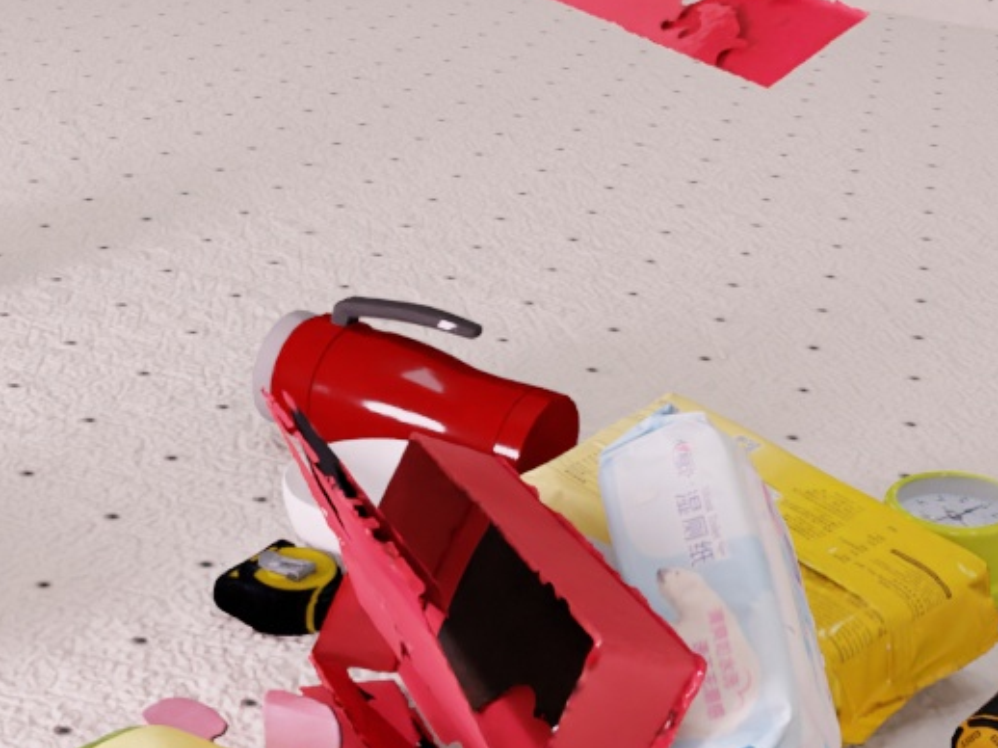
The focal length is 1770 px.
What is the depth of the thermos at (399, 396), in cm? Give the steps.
Opposite edges: (258, 363), (579, 415)
Actual span parallel to the image plane ≈ 20.2 cm
Span in pixels = √((579 − 258)² + (415 − 363)²) = 325 px
Distance from the camera = focal length × actual span ÷ span in pixels = 1770 × 20.2 ÷ 325 = 110.0 cm
